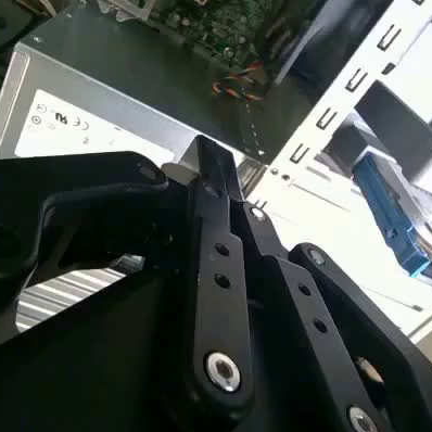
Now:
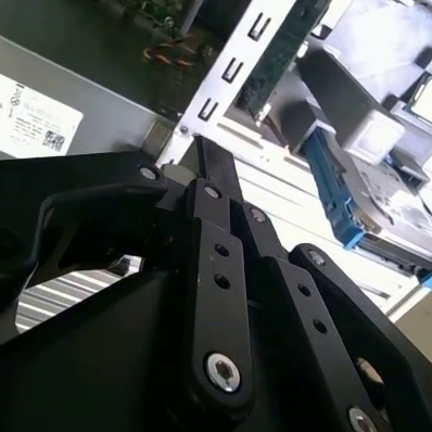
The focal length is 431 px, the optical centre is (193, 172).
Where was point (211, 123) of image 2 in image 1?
[300, 165]
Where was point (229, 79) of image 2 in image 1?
[322, 126]
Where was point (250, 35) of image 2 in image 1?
[346, 87]
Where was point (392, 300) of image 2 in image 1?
[425, 313]
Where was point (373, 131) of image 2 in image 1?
out of view
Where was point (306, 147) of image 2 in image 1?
[357, 171]
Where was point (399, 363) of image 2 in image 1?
on the gripper
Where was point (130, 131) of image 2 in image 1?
hidden
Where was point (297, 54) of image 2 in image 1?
hidden
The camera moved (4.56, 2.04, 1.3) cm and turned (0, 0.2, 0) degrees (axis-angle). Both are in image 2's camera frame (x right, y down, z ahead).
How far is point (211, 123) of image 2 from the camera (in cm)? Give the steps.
Match in image 1: (300, 165)
Lens distortion: small
Without the rotation = (300, 165) rotated by (0, -0.2, 0) degrees = (298, 165)
Parallax in x = 298 - 211 = 87 px
Pixels from centre = 298 - 193 = 105 px
Depth = (focal length · move right - pixels from centre · move ahead) / parallax = (431 · 4.56 - 105 · 1.3) / 87 = (1965.36 - 136.5) / 87 = 1828.86 / 87 = 21.0 cm
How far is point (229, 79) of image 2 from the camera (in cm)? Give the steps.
Match in image 1: (322, 126)
Lens distortion: small
Without the rotation = (322, 126) rotated by (0, -0.2, 0) degrees = (320, 126)
Parallax in x = 320 - 229 = 91 px
Pixels from centre = 320 - 193 = 127 px
Depth = (focal length · move right - pixels from centre · move ahead) / parallax = (431 · 4.56 - 127 · 1.3) / 91 = (1965.36 - 165.1) / 91 = 1800.26 / 91 = 19.8 cm
